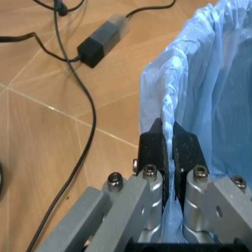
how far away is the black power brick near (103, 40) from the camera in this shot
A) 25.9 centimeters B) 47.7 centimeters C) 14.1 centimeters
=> B)
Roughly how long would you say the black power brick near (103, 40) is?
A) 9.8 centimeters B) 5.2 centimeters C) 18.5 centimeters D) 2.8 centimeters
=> C)
